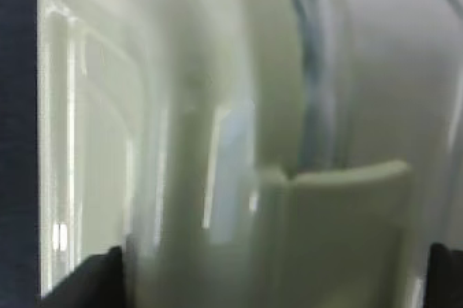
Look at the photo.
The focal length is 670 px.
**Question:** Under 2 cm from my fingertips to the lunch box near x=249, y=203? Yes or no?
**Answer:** no

